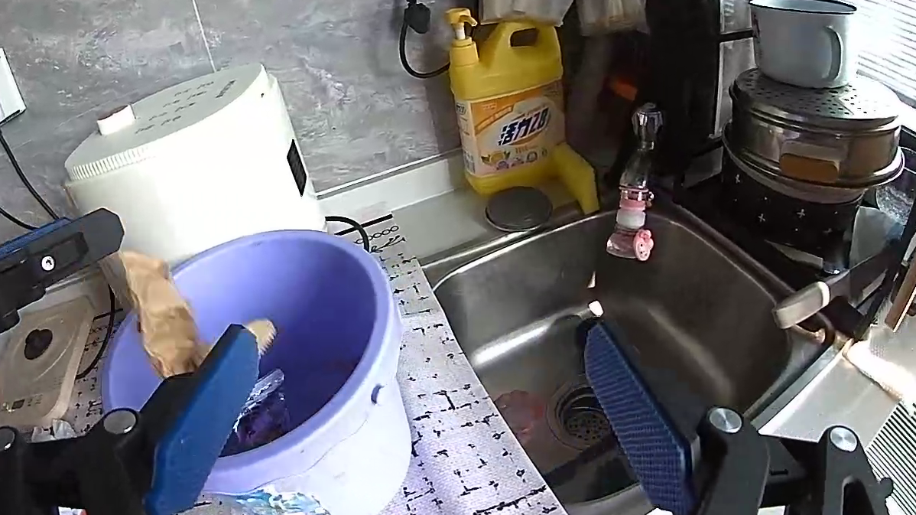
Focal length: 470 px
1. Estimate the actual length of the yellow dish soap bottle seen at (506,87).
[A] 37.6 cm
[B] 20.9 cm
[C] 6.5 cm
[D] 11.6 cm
B
